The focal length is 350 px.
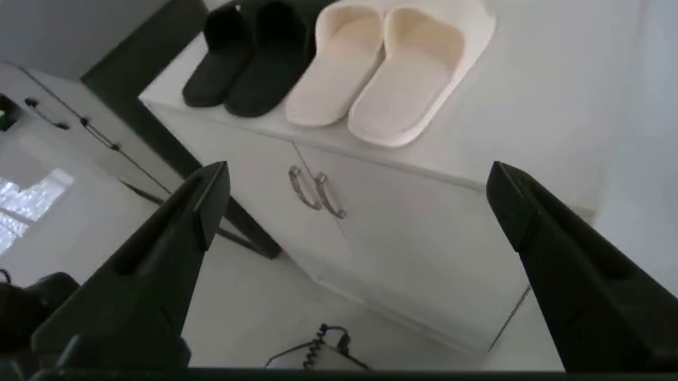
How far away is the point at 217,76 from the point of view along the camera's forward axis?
1.534 ft

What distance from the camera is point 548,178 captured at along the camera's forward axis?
1.074ft

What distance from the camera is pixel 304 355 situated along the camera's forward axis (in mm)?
919

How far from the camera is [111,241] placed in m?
1.290

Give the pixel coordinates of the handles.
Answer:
(324,199)

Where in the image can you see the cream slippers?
(387,61)

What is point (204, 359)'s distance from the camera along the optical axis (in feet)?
3.266

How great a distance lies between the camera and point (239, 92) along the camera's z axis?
1.453 ft

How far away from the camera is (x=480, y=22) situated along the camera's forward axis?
40.8 centimetres

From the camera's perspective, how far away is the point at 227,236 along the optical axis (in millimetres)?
1147
